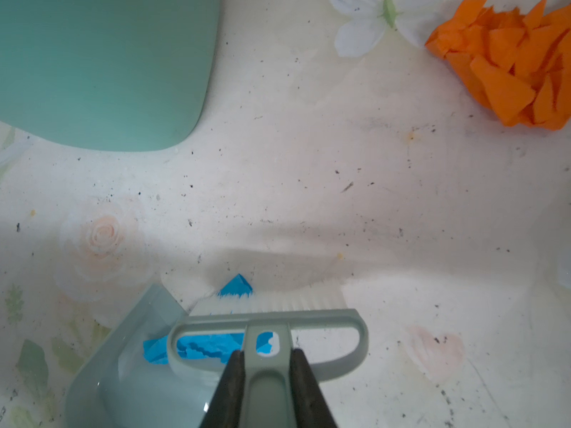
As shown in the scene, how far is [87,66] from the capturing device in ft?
0.393

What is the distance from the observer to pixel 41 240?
216mm

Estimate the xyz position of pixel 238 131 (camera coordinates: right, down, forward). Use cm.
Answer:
(-4.2, -6.7, 21.1)

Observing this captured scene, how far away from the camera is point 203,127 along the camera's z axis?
8.49 inches

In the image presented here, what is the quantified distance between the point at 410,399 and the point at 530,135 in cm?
19.2

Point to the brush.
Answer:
(265, 318)

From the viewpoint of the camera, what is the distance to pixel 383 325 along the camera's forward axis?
0.572 ft

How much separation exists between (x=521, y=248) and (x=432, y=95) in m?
0.120

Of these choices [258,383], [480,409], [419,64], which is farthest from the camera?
[419,64]

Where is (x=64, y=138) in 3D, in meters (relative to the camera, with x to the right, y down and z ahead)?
(-0.181, -0.058, 0.186)

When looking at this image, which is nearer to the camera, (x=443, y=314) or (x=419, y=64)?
(x=443, y=314)

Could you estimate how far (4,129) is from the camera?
0.795 feet

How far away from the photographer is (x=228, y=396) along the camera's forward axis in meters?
0.061

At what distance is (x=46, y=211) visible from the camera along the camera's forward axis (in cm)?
22.0

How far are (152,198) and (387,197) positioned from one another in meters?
0.199

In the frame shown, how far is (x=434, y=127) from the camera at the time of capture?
19.4 centimetres

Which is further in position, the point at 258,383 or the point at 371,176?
the point at 371,176

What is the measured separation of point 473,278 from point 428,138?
0.099 metres
